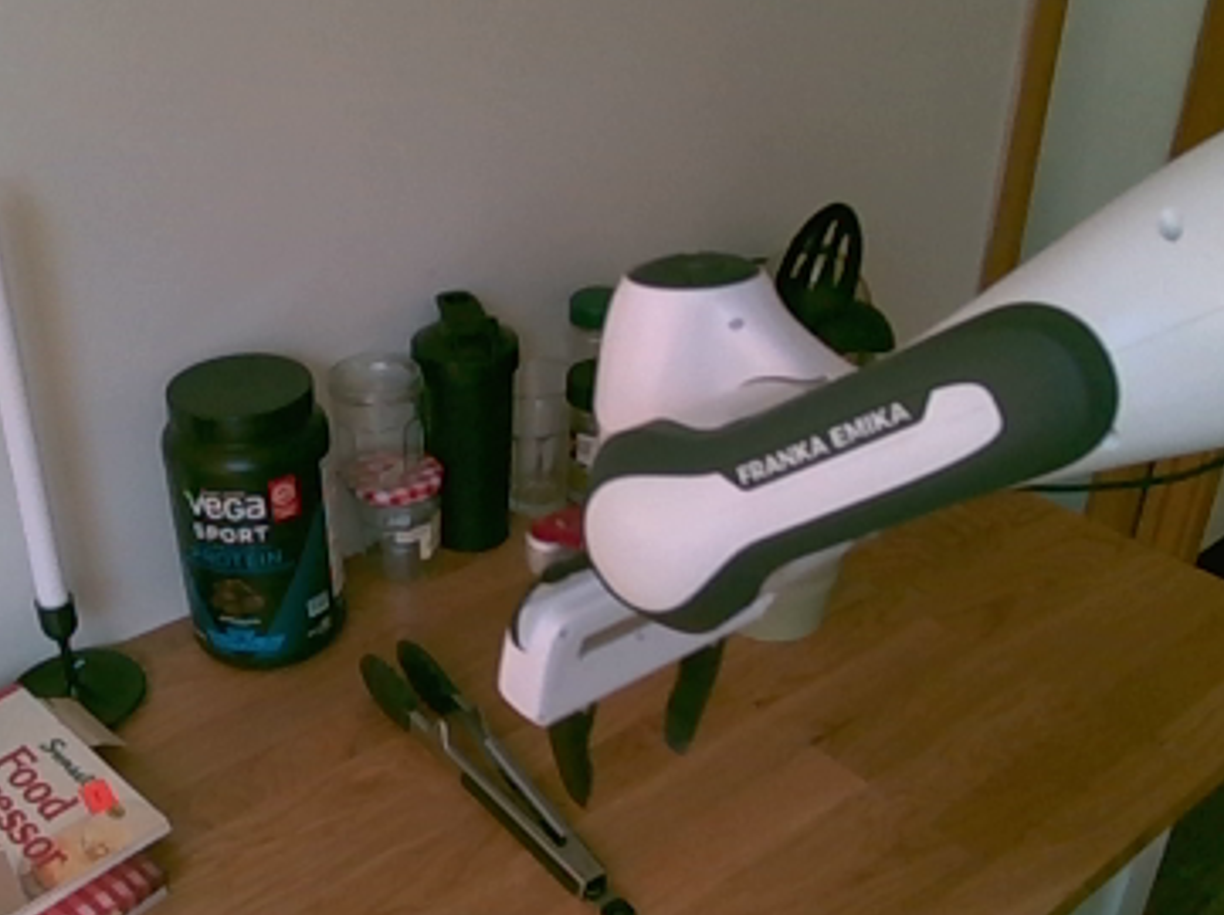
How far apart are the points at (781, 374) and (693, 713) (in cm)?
29.3
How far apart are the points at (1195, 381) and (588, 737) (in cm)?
43.3
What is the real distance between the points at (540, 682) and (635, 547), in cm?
17.2
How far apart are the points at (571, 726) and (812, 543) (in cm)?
28.8
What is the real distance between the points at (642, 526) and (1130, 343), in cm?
21.0
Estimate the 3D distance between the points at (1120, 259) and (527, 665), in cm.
38.2
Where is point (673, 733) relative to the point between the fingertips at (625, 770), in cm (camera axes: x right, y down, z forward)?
3.3, -2.1, 1.6
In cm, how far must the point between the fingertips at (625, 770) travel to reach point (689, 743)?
4.7
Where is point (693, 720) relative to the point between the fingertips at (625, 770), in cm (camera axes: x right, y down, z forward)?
4.4, -3.3, -0.1
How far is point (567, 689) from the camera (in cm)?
76.1
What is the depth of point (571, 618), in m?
0.734
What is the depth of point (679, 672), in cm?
86.3
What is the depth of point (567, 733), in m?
0.805
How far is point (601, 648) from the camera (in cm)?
76.4
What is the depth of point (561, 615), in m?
0.731
